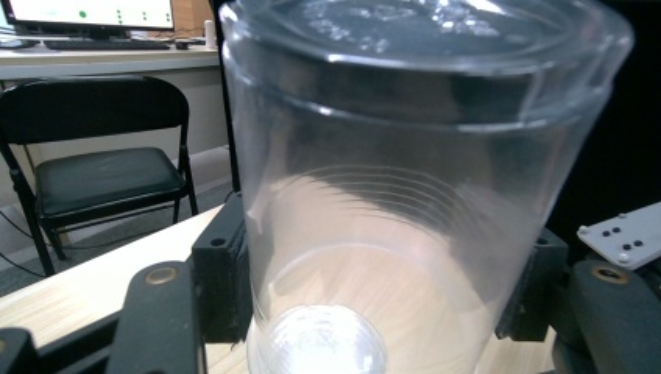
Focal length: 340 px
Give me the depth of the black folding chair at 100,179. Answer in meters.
The black folding chair at 100,179 sits about 1.061 meters away.
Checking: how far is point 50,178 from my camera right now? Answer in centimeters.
Close to 104.2 centimeters.
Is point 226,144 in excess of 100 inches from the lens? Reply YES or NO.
NO
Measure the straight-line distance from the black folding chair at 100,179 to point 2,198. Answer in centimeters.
About 37.7 centimeters apart.
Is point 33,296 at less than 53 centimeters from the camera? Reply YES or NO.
YES
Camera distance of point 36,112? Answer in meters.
Around 0.818 meters.
